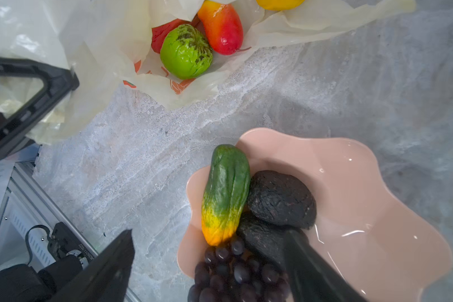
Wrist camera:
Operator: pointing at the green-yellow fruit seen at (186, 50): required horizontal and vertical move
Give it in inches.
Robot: Needs 1.4 inches left and 2.7 inches up to point at the green-yellow fruit seen at (186, 50).
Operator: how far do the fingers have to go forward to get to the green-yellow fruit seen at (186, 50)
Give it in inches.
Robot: Something like 7.9 inches.
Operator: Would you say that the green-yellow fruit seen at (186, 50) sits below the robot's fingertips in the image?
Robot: No.
